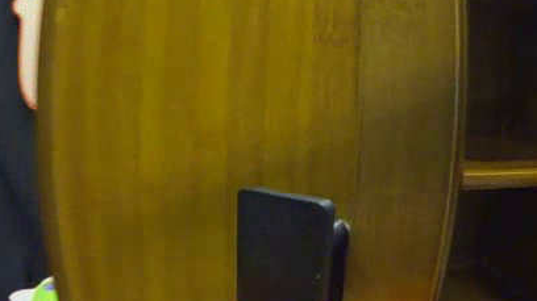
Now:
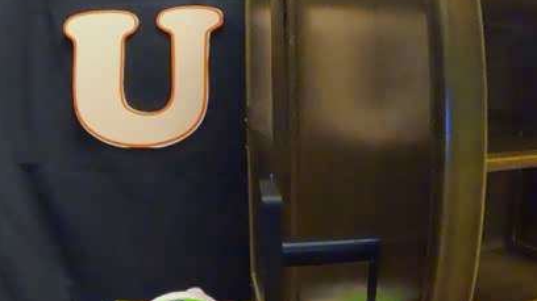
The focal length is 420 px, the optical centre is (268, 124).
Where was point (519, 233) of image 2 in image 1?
[490, 256]
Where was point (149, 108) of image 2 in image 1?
hidden
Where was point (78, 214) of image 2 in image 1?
[26, 188]
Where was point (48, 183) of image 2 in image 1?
[1, 155]
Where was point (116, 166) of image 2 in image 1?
hidden
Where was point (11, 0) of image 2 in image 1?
out of view
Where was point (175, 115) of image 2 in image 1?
hidden
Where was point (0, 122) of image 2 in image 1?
out of view
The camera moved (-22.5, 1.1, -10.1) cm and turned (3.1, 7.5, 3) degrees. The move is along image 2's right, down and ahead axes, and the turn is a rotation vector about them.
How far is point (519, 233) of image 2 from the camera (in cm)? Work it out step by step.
Match in image 1: (490, 256)
Lens distortion: too large to triangulate
Depth ≈ 76.4 cm
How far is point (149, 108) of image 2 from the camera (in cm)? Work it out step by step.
Match in image 1: hidden, so can't triangulate
Depth ≈ 84.3 cm
